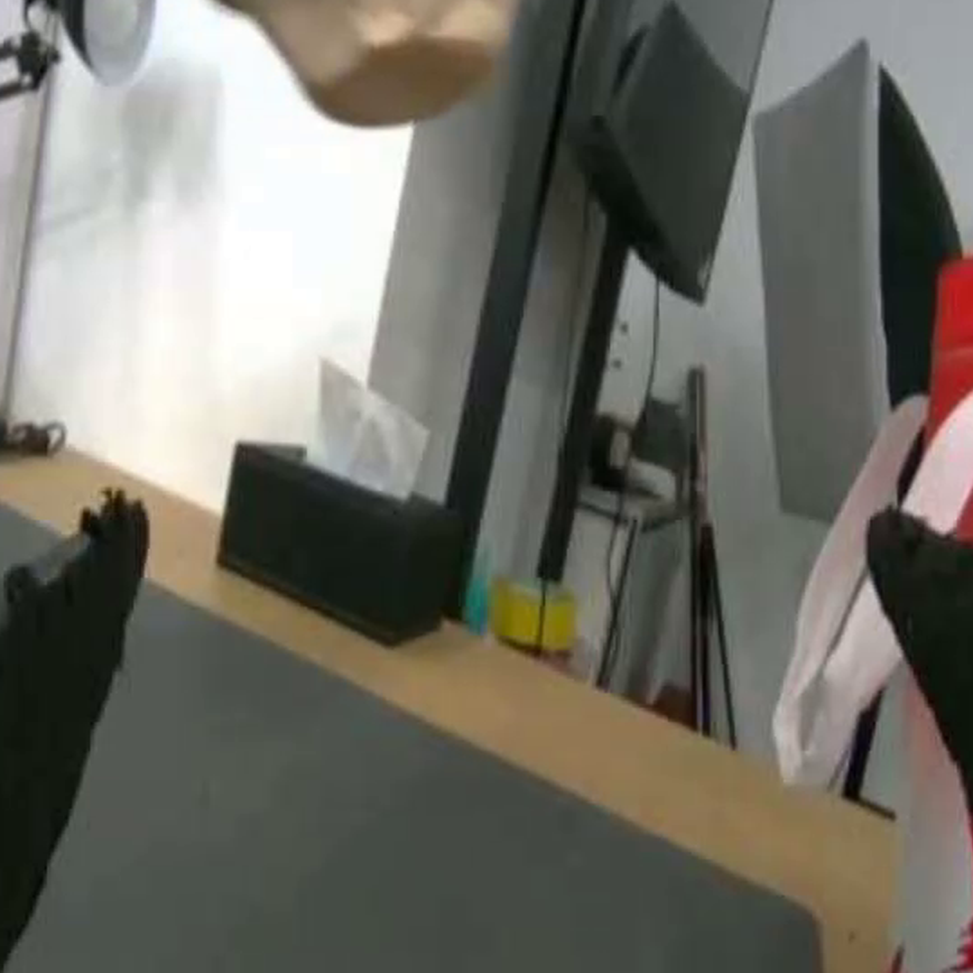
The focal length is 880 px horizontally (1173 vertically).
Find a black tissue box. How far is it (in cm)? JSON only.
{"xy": [367, 558], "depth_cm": 80.3}
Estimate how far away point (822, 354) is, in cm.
182.8
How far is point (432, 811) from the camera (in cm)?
52.0
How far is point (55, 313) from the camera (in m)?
1.164
